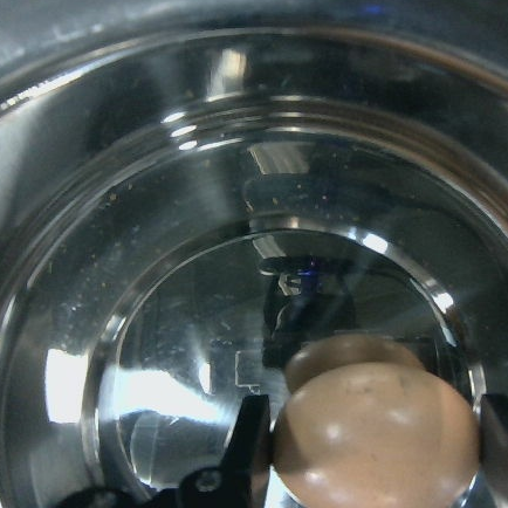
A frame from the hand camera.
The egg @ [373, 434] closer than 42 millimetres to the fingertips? yep
